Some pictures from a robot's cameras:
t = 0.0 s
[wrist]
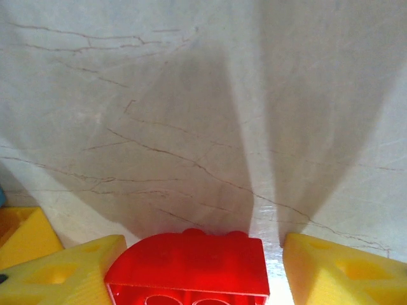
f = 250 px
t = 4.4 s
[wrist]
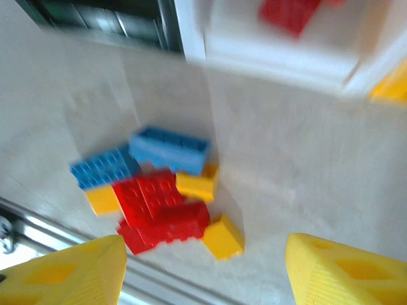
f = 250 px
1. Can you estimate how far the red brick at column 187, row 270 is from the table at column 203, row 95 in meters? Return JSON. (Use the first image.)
{"answer_m": 0.047}
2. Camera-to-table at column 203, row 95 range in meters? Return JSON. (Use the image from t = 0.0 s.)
{"answer_m": 0.064}
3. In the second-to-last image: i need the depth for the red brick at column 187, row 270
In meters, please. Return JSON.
{"answer_m": 0.068}
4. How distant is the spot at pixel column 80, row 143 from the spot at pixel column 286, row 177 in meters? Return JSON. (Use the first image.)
{"answer_m": 0.063}
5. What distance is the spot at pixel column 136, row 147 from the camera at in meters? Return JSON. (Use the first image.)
{"answer_m": 0.075}
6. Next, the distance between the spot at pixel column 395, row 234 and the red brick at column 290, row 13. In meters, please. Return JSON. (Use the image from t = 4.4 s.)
{"answer_m": 0.202}
